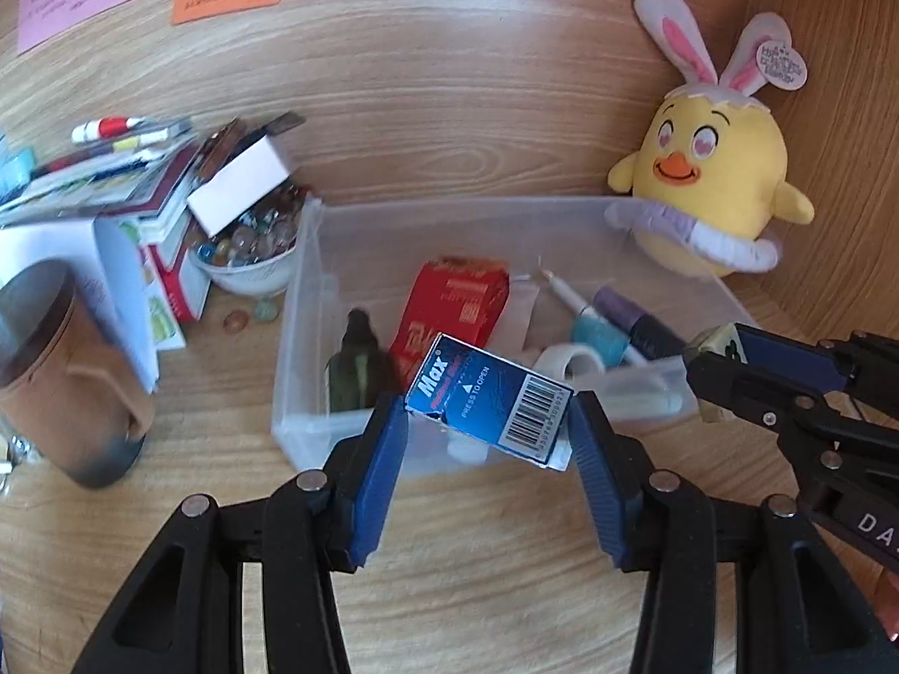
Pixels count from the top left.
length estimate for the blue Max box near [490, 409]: 47 millimeters
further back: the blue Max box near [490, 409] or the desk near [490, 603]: the desk
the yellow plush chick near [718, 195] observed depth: 284 millimeters
